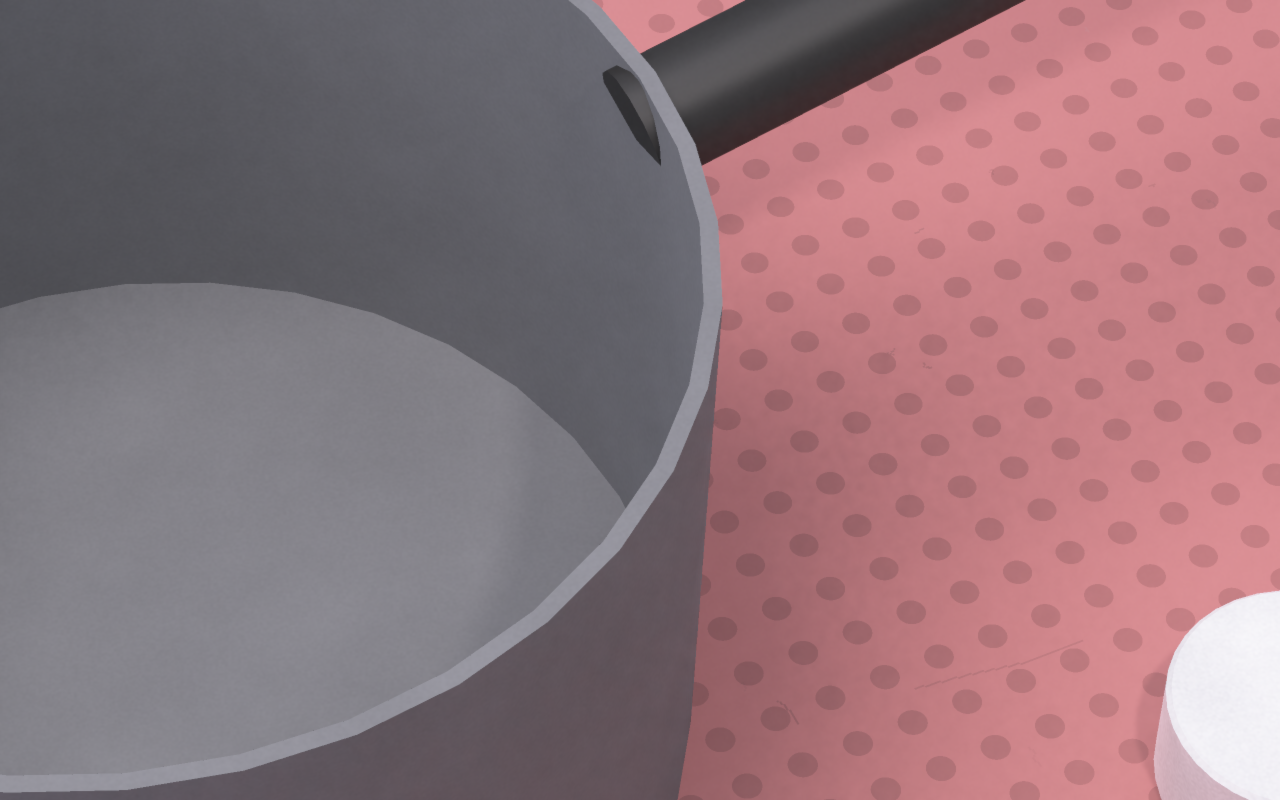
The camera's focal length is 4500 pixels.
> Which is at a greater distance from the camera, the point at column 620, row 420 or the point at column 399, row 748?
the point at column 620, row 420
> How far is the point at column 417, row 623 from me, looking through this camera?
approximately 812 mm
> Next: the point at column 201, row 467 or the point at column 372, row 790, which is closer to the camera?
the point at column 372, row 790
> Report the depth value at the point at column 64, row 633.
approximately 810 mm
